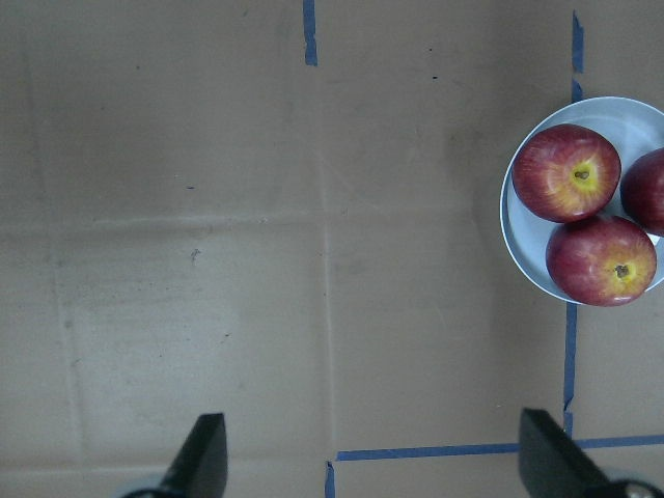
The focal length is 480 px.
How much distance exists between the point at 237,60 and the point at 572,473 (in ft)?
1.31

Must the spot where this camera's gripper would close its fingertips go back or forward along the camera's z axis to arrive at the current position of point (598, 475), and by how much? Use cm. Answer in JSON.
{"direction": "back", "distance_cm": 4.9}

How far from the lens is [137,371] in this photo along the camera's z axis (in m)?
0.46

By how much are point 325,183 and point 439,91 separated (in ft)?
0.42

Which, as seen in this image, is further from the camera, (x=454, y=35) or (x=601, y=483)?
(x=454, y=35)

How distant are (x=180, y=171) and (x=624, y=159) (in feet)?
1.31

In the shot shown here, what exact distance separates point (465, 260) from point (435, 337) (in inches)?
3.07

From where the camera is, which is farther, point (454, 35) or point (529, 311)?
point (529, 311)

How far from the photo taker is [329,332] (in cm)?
45.4

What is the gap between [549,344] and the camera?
1.505 ft

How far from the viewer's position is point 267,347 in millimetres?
455

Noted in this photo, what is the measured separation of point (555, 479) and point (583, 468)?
0.01 meters

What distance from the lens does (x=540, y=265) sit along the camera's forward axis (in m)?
0.44

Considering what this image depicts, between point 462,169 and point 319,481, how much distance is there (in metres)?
0.33

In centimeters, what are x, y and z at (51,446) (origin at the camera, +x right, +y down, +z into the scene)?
(-27.3, 19.0, 46.4)

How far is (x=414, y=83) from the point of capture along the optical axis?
42.2 cm

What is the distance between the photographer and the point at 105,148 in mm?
426

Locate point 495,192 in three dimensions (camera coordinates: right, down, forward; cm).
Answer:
(14.7, -5.3, 43.7)

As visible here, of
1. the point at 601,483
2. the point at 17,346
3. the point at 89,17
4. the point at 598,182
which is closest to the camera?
the point at 601,483

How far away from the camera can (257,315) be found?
450 mm

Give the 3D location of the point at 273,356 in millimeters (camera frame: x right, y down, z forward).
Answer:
(-57, 100, 456)

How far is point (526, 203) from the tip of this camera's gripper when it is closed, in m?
0.30

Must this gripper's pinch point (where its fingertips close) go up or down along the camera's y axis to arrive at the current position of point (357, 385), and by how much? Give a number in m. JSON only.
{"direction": "down", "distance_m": 0.072}

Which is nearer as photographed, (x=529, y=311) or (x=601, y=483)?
(x=601, y=483)

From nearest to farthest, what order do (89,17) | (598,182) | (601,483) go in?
(601,483)
(598,182)
(89,17)

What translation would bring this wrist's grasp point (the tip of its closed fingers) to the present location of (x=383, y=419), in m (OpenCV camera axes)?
(0.036, 0.106, 0.307)

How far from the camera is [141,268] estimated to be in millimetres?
442
